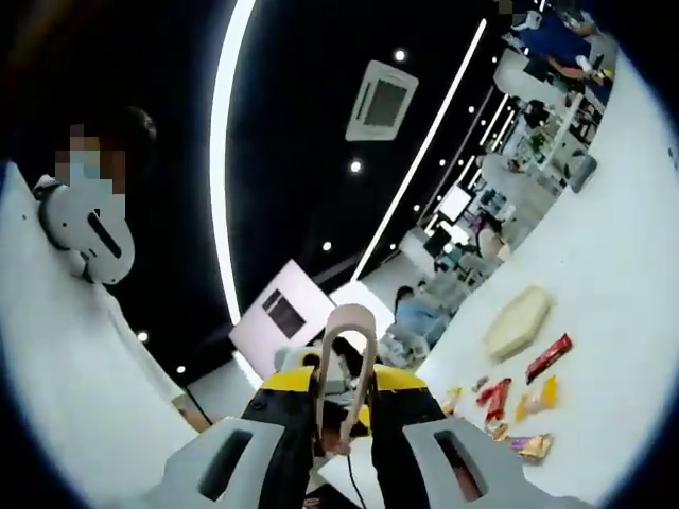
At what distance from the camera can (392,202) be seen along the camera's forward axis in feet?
14.164

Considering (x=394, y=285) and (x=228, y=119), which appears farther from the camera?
(x=394, y=285)

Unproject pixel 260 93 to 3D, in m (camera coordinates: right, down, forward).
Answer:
(-0.684, -1.389, 1.362)

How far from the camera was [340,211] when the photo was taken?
11.437ft

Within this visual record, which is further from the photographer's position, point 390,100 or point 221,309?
point 221,309

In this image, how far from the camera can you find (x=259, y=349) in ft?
3.427

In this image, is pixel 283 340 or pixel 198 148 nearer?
pixel 283 340

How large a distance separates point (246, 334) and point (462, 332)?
103.6 cm

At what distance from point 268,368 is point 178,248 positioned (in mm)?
1863

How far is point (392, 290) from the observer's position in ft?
19.260

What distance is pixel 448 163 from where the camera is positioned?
4.994 metres

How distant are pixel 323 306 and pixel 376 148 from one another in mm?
2699

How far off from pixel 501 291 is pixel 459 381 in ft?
1.482

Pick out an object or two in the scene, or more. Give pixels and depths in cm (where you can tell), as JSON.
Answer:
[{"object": "container", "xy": [519, 321], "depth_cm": 39.4}, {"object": "red bar", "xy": [547, 355]}]

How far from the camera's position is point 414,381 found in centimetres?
8.5

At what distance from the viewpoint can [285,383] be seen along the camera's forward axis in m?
0.083

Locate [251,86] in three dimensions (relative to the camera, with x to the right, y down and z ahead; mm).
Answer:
(-730, -1403, 1260)

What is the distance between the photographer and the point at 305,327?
3.258ft
